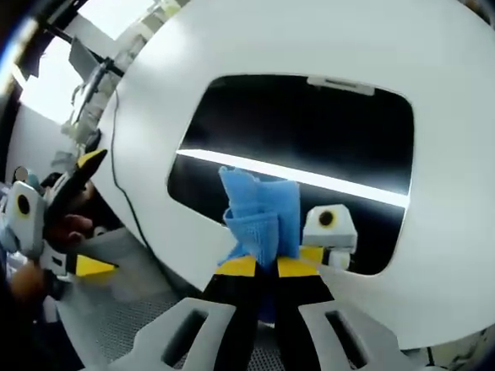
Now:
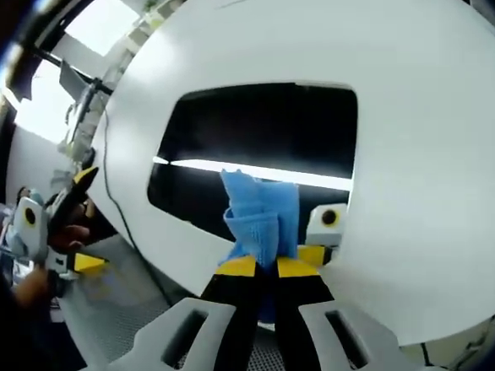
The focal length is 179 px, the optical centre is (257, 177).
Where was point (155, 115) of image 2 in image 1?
[172, 99]
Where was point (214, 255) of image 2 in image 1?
hidden
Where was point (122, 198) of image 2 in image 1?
[130, 187]
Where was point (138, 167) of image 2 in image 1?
[150, 154]
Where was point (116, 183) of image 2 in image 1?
[123, 170]
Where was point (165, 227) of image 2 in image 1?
[181, 221]
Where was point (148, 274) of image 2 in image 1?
[158, 272]
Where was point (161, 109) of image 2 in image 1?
[180, 93]
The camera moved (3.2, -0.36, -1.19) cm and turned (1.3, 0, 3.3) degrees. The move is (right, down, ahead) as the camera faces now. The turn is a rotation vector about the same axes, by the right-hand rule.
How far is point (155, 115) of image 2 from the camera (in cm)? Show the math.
In image 1: (172, 99)
Lens distortion: too large to triangulate
Depth by eye ≈ 25.4 cm
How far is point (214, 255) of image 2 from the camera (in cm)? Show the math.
In image 1: hidden, so can't triangulate
Depth by eye ≈ 15.6 cm
